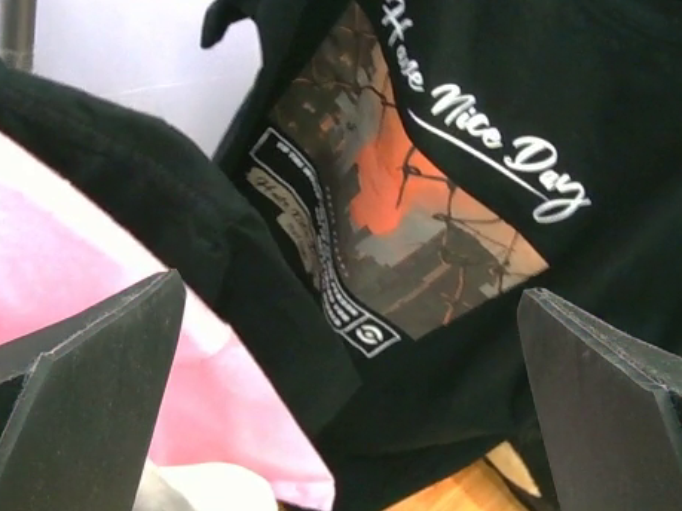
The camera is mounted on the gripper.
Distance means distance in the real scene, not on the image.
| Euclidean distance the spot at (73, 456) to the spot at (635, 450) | 0.088 meters. |
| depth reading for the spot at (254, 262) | 0.262 meters. |
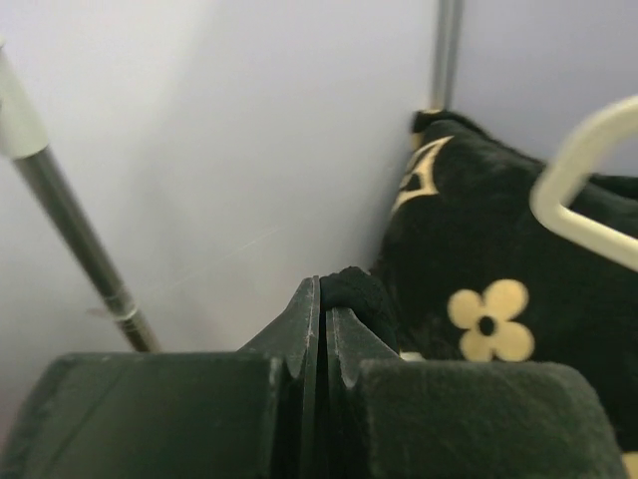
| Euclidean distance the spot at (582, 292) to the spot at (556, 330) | 0.047 meters. |
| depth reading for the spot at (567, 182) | 0.151 meters. |
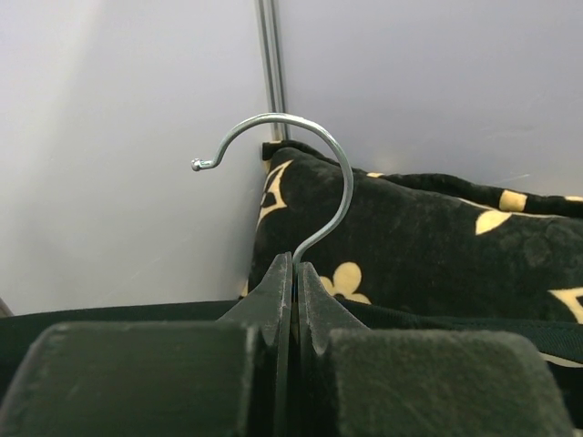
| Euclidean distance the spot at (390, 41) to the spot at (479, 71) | 0.145 meters. |
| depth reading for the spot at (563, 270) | 0.425 meters. |
